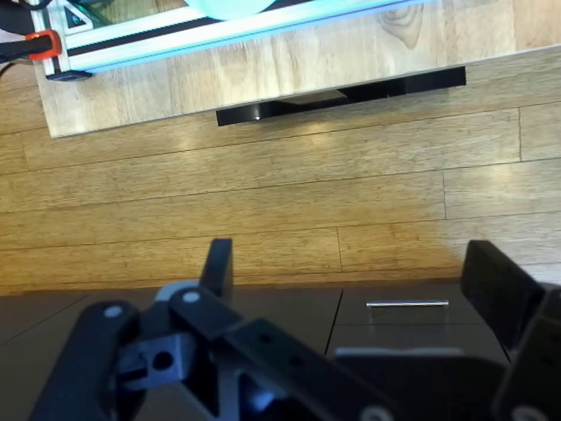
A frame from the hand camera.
Which sits further from the lens, the spot at (x=260, y=144) or the spot at (x=470, y=371)? the spot at (x=260, y=144)
Which sits further from the lens, the spot at (x=408, y=141) or the spot at (x=461, y=331)? the spot at (x=408, y=141)
Which sits further from the lens, the spot at (x=155, y=46) or the spot at (x=475, y=183)? the spot at (x=475, y=183)
Checking: how far is the spot at (x=155, y=46) from the spot at (x=408, y=141)? 35.1 inches
The spot at (x=376, y=199) is how far from the camera? 50.0 inches
Distance, the spot at (x=461, y=331) to the spot at (x=470, y=371)? 34.4 inches
